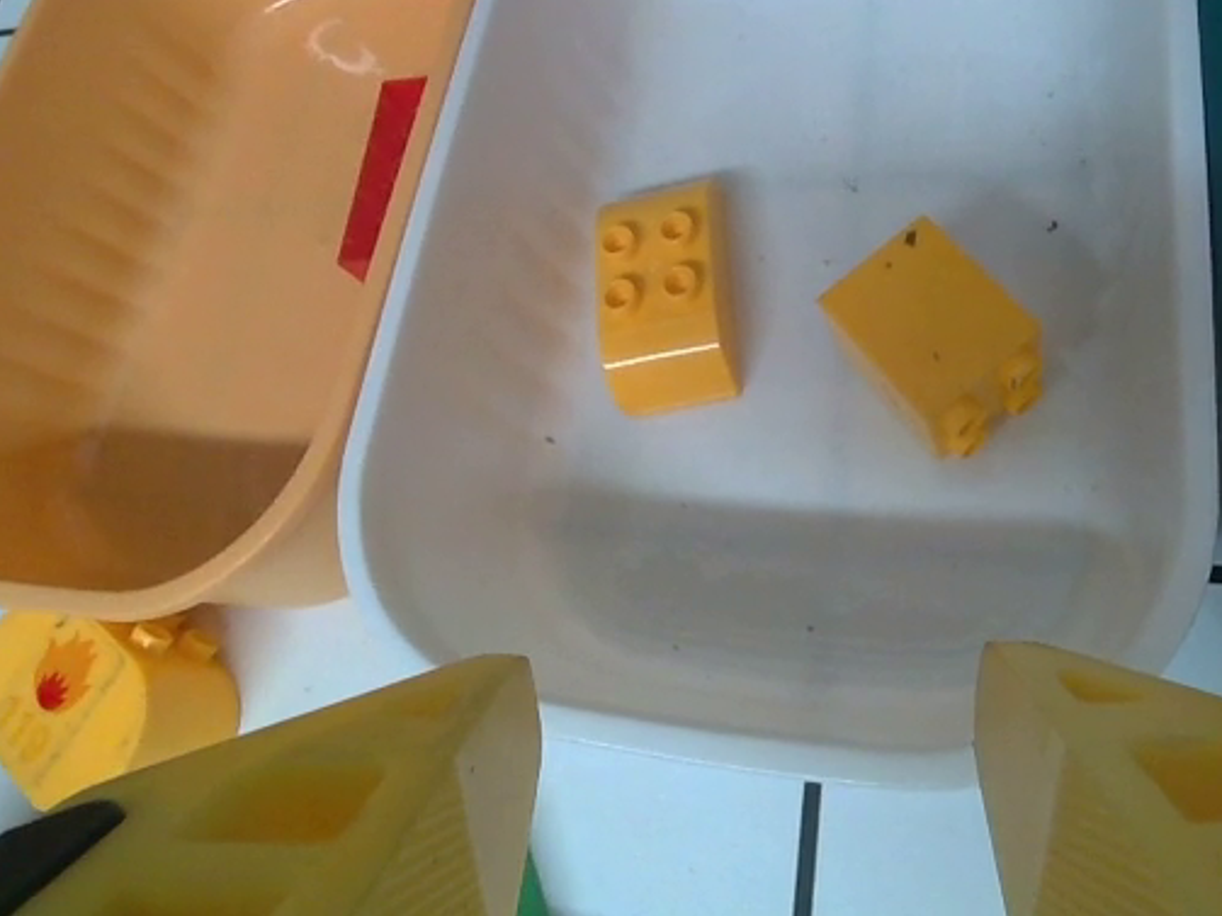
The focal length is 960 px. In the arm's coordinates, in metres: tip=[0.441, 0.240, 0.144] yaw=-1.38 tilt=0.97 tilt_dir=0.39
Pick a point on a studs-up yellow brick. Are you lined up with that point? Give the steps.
Studs-up yellow brick: at (666, 295)
Spot straight below the gripper: (865, 752)
Gap right in the picture ≈ -0.047 m
Gap up in the picture ≈ 0.109 m
Picture right, in the arm's axes = (cos(yaw), sin(yaw)) = (cos(-1.38), sin(-1.38)) = (0.190, -0.982)
Picture up, in the arm's axes = (-sin(yaw), cos(yaw)) = (0.982, 0.190)
Move = gap right * picture right + gap up * picture up = -0.047 * (0.190, -0.982) + 0.109 * (0.982, 0.190) = (0.098, 0.067) m
New position = tip + move = (0.441, 0.240) + (0.098, 0.067) = (0.539, 0.307) m
Distance to move = sqrt(0.098^2 + 0.067^2) = 0.119 m
Lined up (within 0.02 m)? 0.119 >= 0.02, so no
